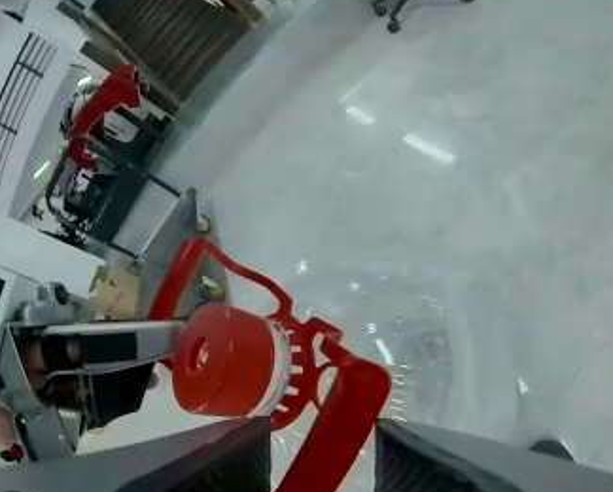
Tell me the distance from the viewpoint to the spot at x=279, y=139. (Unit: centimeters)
The camera is 146.1 cm from the spot at x=279, y=139.
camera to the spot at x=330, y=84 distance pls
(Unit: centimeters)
Depth: 138.4 cm.
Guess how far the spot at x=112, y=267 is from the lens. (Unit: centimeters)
170.6 cm, roughly.
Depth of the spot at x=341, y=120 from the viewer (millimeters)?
Roughly 1149 mm.
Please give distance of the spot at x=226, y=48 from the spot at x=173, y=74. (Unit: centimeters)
Straight line: 78.1 cm.
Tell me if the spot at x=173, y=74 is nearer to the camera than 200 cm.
no
